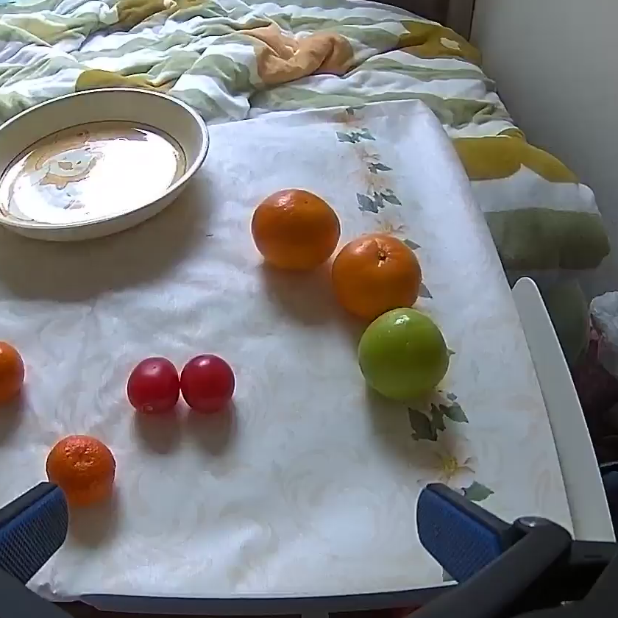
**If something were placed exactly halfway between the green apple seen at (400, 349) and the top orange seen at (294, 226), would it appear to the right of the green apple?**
no

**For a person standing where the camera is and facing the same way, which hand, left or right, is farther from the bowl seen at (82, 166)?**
right

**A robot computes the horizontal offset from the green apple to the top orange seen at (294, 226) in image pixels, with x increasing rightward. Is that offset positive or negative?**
negative

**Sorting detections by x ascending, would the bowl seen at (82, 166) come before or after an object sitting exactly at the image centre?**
before

